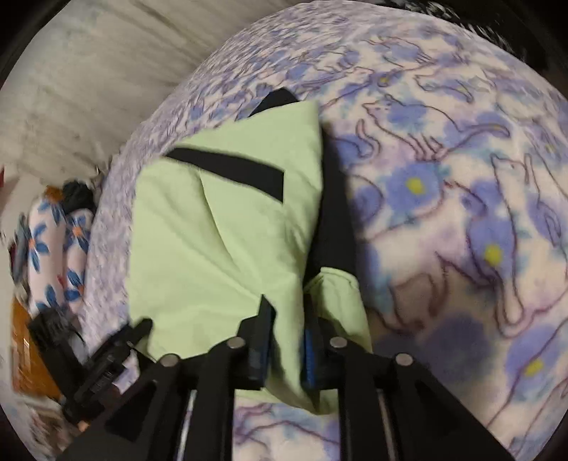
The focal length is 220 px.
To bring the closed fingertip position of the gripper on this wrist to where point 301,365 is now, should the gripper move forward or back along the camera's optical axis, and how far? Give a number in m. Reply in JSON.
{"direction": "back", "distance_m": 0.035}

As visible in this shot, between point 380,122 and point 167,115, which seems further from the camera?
point 167,115

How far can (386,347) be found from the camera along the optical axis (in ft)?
0.374

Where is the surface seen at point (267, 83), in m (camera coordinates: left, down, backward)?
(0.032, -0.284, -0.308)

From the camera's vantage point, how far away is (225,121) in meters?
0.330

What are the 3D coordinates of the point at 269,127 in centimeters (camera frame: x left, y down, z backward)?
(1.6, -11.9, -20.0)

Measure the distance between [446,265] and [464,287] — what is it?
19 millimetres

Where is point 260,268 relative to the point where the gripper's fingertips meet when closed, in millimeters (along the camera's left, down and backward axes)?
(17, -20, -9)

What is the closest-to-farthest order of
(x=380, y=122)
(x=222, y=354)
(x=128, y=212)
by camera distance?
(x=222, y=354) → (x=380, y=122) → (x=128, y=212)

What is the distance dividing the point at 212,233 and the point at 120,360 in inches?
6.22

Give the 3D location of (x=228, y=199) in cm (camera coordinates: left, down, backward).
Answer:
(4.9, -3.8, -18.1)

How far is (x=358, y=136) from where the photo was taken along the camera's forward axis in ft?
0.584

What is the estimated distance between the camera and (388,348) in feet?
0.370

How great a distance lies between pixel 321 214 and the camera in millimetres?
153

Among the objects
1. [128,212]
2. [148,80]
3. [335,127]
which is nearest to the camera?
[335,127]

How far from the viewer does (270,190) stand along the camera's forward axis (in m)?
0.167

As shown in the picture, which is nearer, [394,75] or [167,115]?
[394,75]

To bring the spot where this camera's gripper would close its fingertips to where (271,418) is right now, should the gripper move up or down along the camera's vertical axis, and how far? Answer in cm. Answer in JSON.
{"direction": "down", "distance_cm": 9.9}

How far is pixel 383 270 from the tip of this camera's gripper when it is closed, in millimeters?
67

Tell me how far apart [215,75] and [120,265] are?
0.598m

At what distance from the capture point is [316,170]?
163 mm

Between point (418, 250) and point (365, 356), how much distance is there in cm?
8.6

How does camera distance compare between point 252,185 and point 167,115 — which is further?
point 167,115

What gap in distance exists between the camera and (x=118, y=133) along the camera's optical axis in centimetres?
100.7

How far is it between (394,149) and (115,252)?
0.684 m

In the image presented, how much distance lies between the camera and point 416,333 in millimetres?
106

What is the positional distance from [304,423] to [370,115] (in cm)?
27.1
